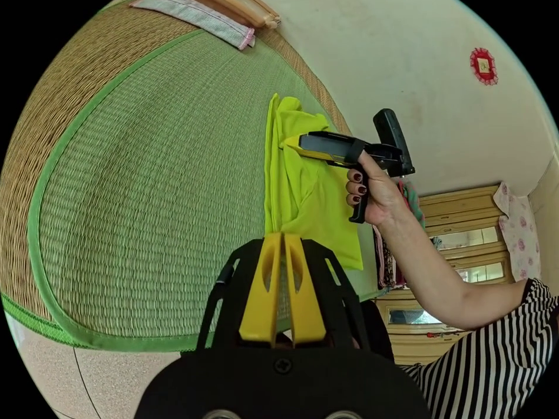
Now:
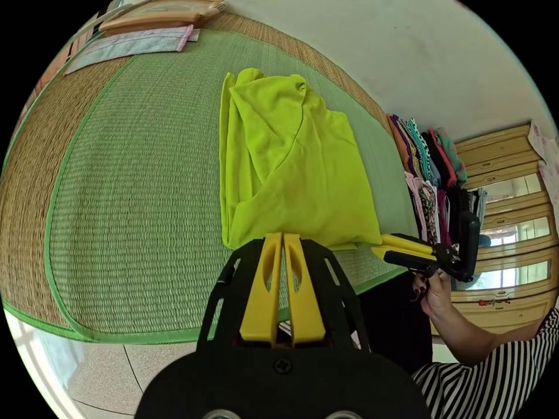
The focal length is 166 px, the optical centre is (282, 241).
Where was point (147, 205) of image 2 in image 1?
[200, 189]
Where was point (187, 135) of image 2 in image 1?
[241, 136]
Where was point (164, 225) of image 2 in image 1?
[214, 215]
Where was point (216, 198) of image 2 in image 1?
[260, 205]
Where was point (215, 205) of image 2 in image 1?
[259, 212]
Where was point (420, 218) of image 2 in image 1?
[379, 257]
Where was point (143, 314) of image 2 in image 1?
[175, 312]
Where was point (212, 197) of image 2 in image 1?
[257, 203]
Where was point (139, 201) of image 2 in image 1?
[192, 181]
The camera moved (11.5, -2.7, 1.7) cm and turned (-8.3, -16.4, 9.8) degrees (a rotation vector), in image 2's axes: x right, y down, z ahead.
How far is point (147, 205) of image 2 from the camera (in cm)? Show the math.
Match in image 1: (200, 189)
Lens distortion: too large to triangulate
Estimated depth ≈ 16.2 cm
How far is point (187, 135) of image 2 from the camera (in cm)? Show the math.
Match in image 1: (241, 136)
Lens distortion: too large to triangulate
Estimated depth ≈ 19.7 cm
